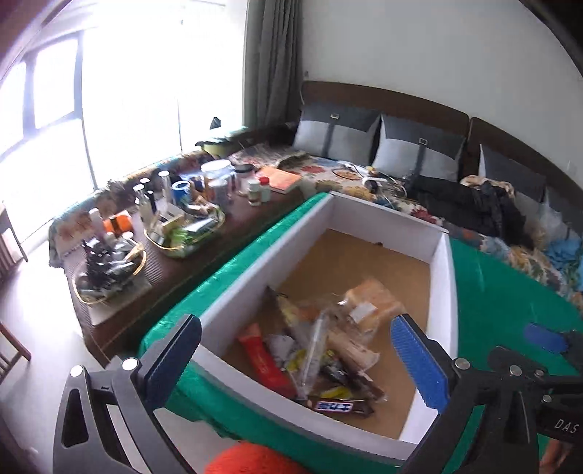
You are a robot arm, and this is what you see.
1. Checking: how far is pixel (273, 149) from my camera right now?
4.6 feet.
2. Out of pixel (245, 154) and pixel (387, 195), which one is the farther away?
Pixel (245, 154) sits farther back.
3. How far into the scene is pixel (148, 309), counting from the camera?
Close to 1.5 feet.
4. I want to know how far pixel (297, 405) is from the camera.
0.6 feet or so.
